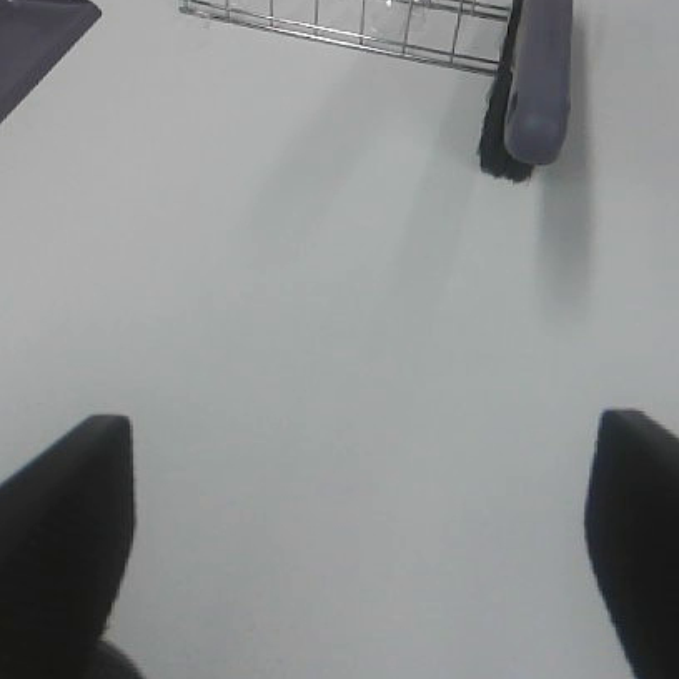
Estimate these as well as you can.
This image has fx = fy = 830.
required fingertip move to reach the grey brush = right: 105 millimeters, then up: 18 millimeters, then forward: 357 millimeters
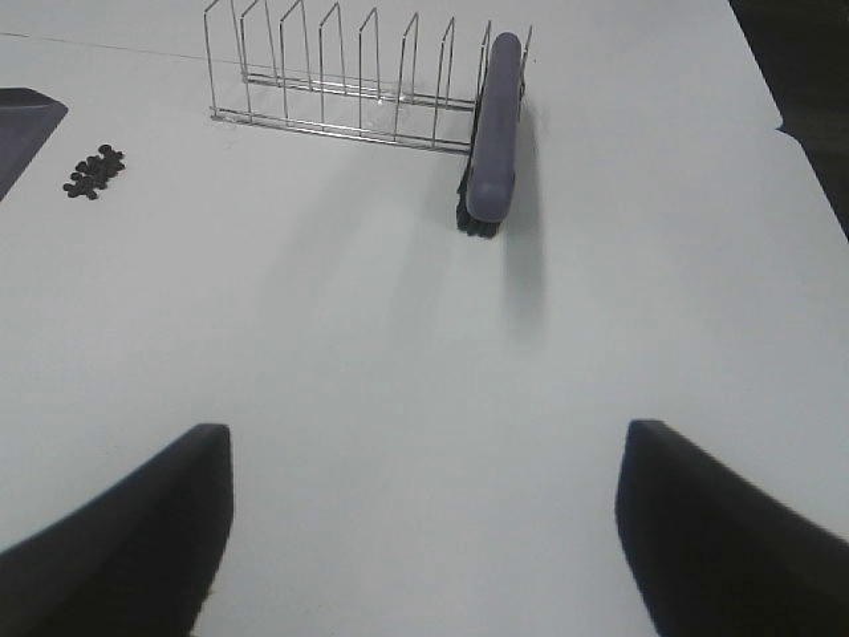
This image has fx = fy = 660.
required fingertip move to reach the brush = right: 56 millimeters, then up: 17 millimeters, then forward: 369 millimeters
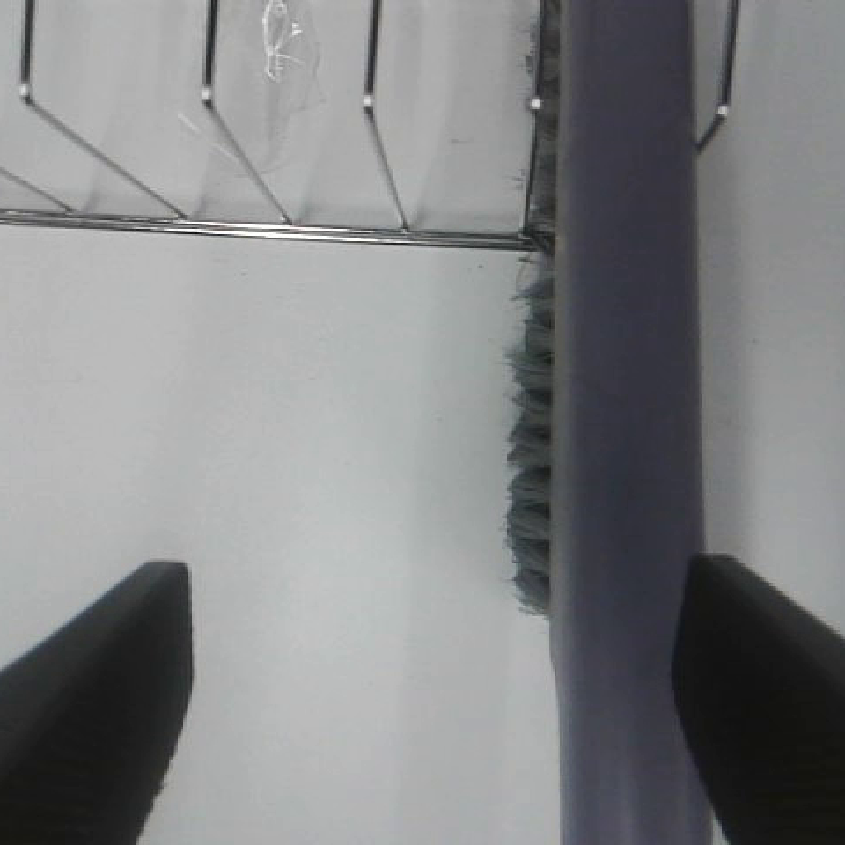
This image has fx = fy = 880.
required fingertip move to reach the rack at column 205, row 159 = left: 77 millimeters, then up: 37 millimeters, then forward: 228 millimeters
